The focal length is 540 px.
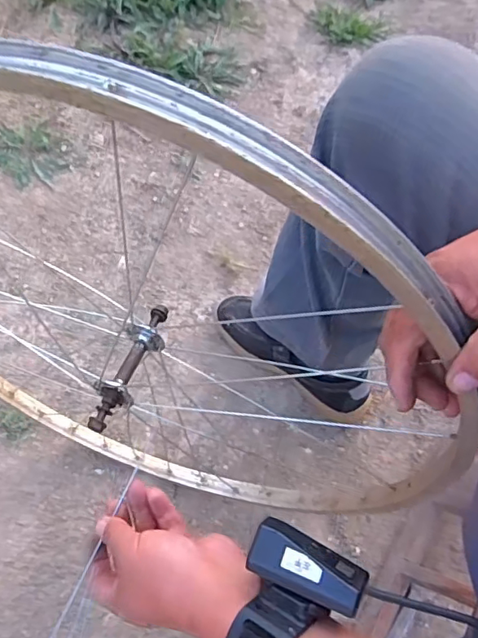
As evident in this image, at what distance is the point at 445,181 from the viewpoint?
409 mm

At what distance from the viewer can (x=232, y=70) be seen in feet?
3.616

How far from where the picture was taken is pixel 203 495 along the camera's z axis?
2.385 feet

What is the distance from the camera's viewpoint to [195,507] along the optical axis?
2.372ft

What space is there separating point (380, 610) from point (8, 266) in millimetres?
758

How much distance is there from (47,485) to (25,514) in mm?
48

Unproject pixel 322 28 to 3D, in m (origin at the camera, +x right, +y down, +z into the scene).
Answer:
(0.158, -0.573, 1.162)

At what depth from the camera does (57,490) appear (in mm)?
716

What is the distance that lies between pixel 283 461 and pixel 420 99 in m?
0.516

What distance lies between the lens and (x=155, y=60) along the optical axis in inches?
43.16

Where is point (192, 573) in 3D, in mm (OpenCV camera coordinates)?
(-31, 169, 338)

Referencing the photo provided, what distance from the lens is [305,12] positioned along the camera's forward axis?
3.878ft

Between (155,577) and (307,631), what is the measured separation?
10.5 centimetres

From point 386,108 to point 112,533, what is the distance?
37.5 cm

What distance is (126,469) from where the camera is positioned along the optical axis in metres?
0.727

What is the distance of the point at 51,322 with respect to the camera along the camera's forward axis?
2.761 feet

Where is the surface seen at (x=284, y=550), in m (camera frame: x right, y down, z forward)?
(0.027, 0.142, 0.318)

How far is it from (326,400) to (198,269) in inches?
12.24
